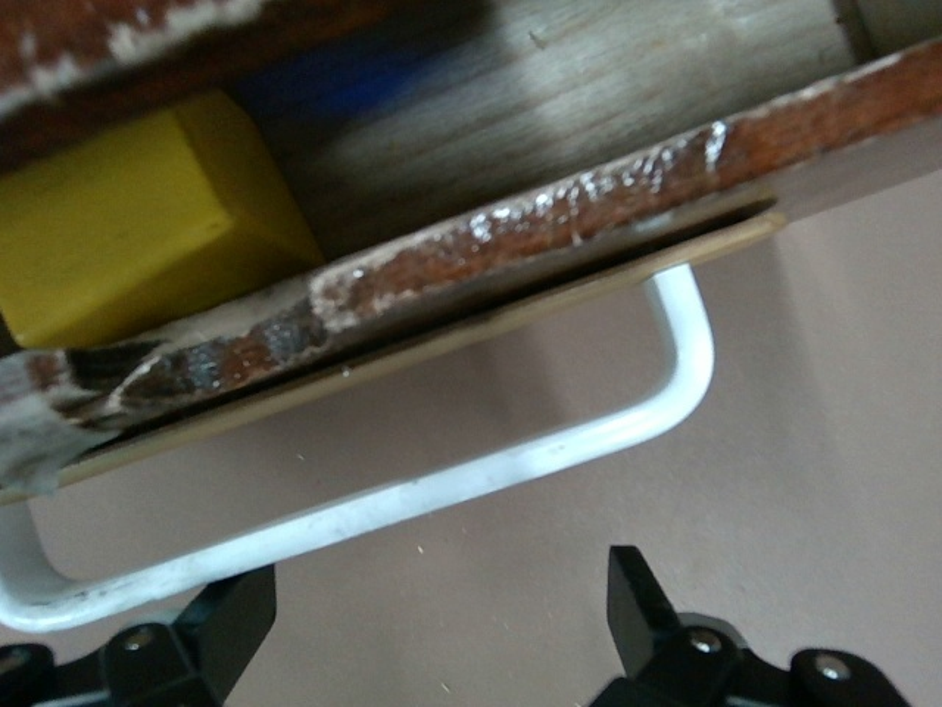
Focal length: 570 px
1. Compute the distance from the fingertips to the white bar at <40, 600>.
The white bar at <40, 600> is 3.7 inches away.
